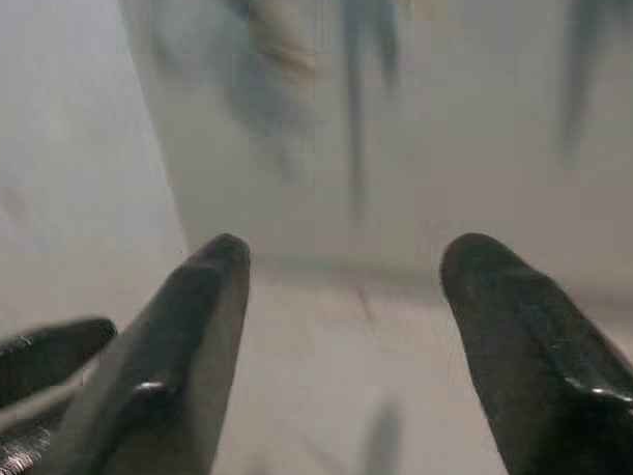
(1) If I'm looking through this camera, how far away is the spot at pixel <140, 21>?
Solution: Approximately 16.9 centimetres.
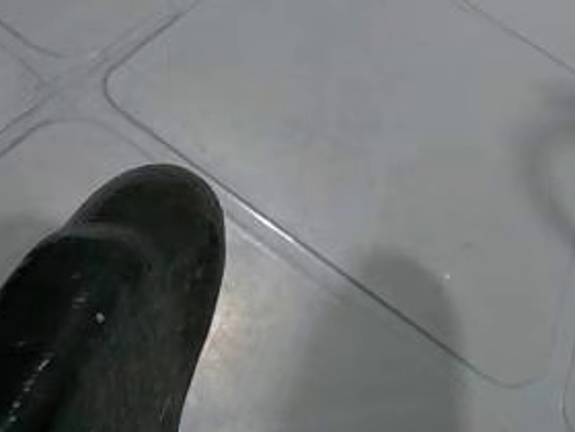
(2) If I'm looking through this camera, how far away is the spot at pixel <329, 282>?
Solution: Approximately 16.1 centimetres.
